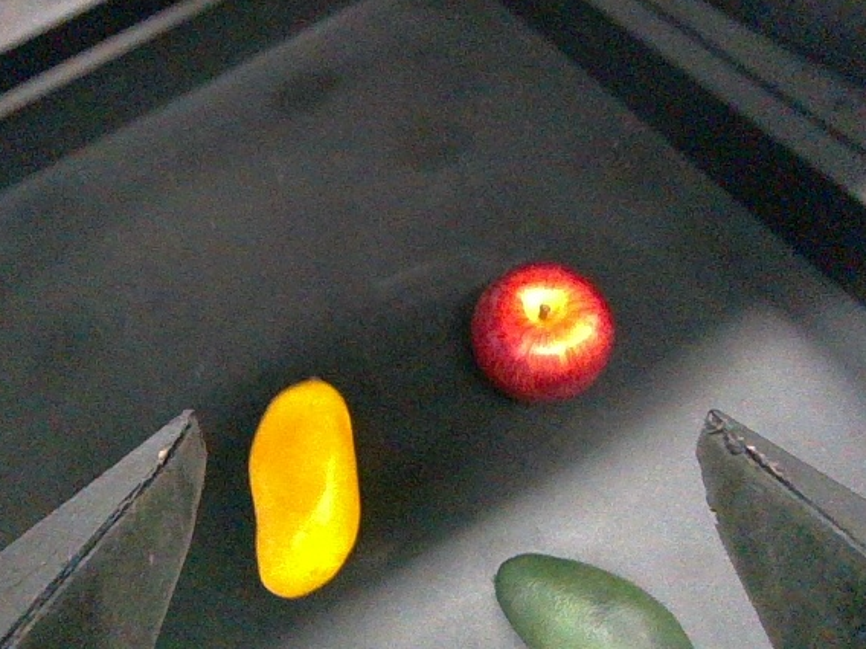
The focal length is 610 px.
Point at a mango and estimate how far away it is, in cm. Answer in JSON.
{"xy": [304, 488], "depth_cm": 33.2}
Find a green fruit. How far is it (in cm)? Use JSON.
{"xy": [587, 605], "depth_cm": 28.0}
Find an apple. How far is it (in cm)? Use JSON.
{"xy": [543, 332], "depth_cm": 33.0}
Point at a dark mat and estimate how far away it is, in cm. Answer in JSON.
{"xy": [359, 148], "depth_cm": 50.4}
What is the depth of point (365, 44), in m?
0.56
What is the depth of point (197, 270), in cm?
47.9
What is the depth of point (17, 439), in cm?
44.0
